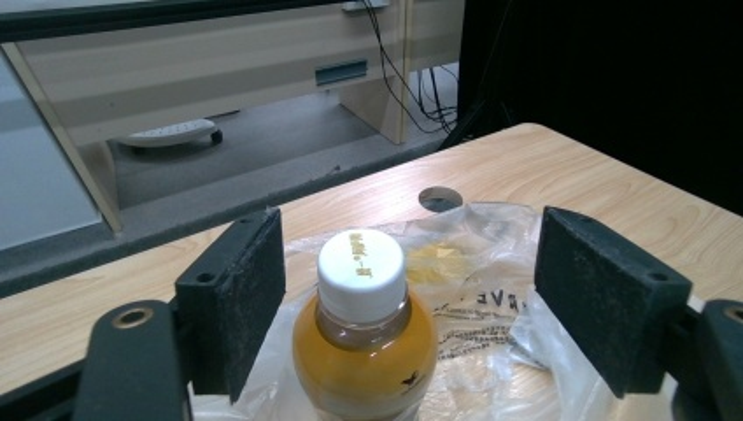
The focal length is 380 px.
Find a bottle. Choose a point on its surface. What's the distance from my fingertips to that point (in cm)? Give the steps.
Where the fingertips would meet: at (404, 236), depth: about 11.4 cm
Bottle: at (365, 339), depth: about 13.0 cm
Ahead = object depth - fingertip depth = 13.0 - 11.4 = 1.6 cm
Right of the fingertips: about -1.2 cm
Down from the fingertips: about 3.6 cm
Straight-line distance = sqrt(ahead^2 + right^2 + down^2) = sqrt(1.6^2 + (-1.2)^2 + 3.6^2) = 4.1 cm
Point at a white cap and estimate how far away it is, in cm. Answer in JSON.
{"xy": [361, 286], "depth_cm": 11.8}
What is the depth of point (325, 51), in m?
1.346
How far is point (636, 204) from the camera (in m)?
0.418
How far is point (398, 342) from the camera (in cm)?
13.4
